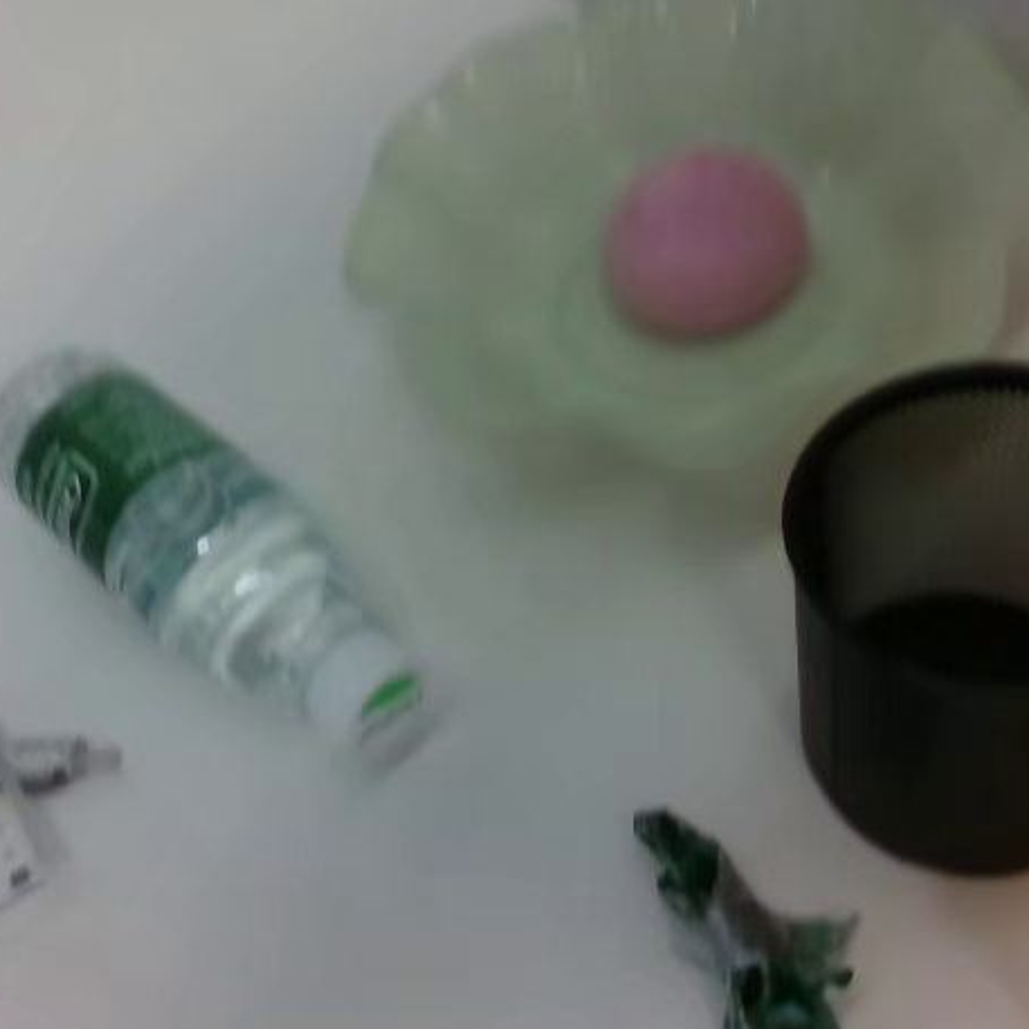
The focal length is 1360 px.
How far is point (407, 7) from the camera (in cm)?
62.5
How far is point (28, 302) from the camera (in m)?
0.561
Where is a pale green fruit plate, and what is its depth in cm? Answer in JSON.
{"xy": [920, 158], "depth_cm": 44.4}
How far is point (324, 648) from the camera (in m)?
0.370
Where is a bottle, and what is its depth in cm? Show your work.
Position in the image: (225, 567)
Endpoints: (140, 617), (277, 483)
Size in the image = sqrt((277 - 140)^2 + (617 - 483)^2) = 192 px
True size: about 5.6 cm
Distance from the camera = focal length * true size / size in the image = 1360 * 5.6 / 192 = 39.7 cm
